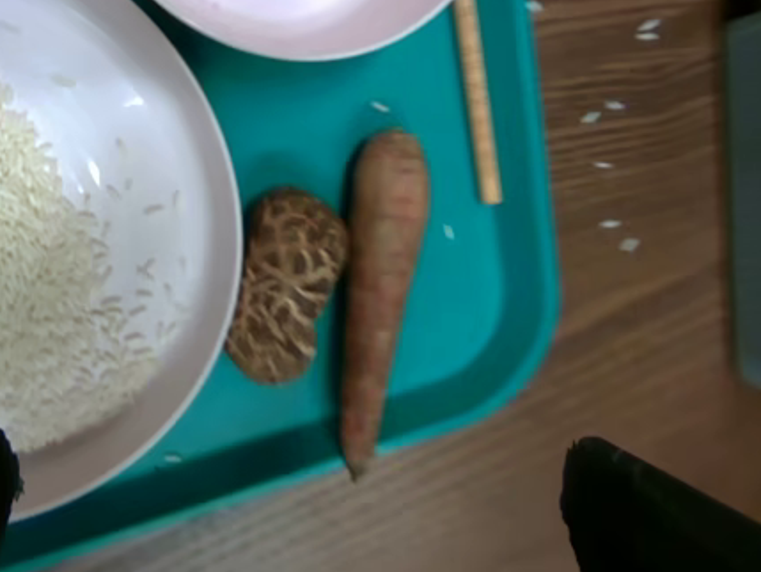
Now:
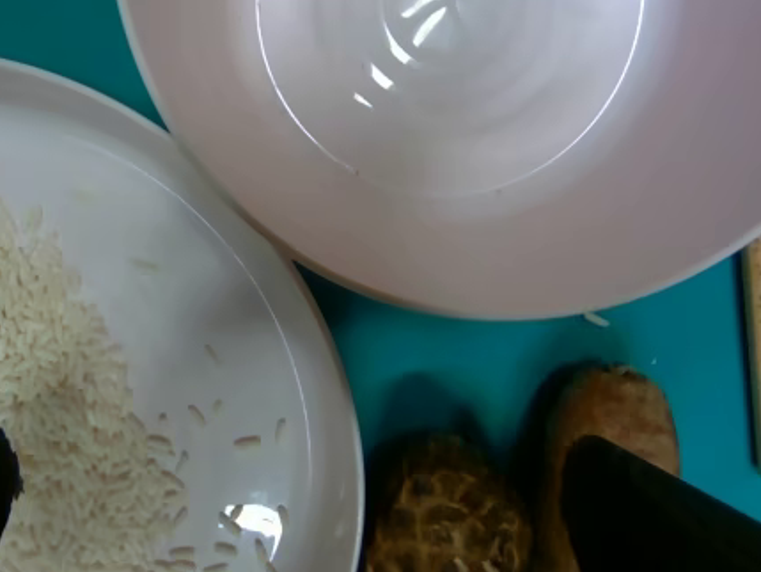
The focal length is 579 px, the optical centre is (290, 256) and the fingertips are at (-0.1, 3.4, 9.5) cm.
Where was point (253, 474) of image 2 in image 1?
[159, 235]
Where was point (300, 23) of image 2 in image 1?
out of view
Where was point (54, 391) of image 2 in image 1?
[0, 179]
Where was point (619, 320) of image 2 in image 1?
[394, 106]
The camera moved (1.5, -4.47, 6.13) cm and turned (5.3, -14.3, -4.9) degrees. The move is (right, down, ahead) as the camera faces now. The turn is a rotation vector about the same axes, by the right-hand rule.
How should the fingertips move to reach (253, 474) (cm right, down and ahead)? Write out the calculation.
Same point in image 1: (159, 235)
Lens distortion: small
Without the rotation = (159, 235) rotated by (-5.3, 14.3, 4.9) degrees = (306, 284)
Parallax in y = 284 - 474 = -190 px
Pixels from centre = 284 - 256 = 28 px
Depth = (focal length * move down - pixels from centre * move ahead) / parallax = (579 * (-4.47) - 28 * 6.13) / (-190) = (-2588.13 - 171.64) / (-190) = -2759.77 / (-190) = 14.5 cm
Right of the camera = (x - centre x) * depth / focal length = (253 - 290) * 14.5 / 579 = -0.9 cm
Down from the camera = (y - centre y) * depth / focal length = (474 - 256) * 14.5 / 579 = 5.5 cm
From the fingertips = (right, down, depth) - fingertips = (-0.9, 5.5, 14.5) - (-0.1, 3.4, 9.5) = (-0.8, 2.1, 5.0) cm
Between the fingers? no
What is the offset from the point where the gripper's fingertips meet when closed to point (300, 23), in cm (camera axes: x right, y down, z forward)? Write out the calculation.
Same point in image 1: out of view, so can't triangulate
Depth ≈ 12.6 cm
Right of the camera = (x - centre x) * depth / focal length = (300 - 290) * 12.6 / 579 = 0.2 cm
Down from the camera = (y - centre y) * depth / focal length = (23 - 256) * 12.6 / 579 = -5.1 cm
From the fingertips = (right, down, depth) - fingertips = (0.2, -5.1, 12.6) - (-0.1, 3.4, 9.5) = (0.3, -8.5, 3.1) cm
Between the fingers? no
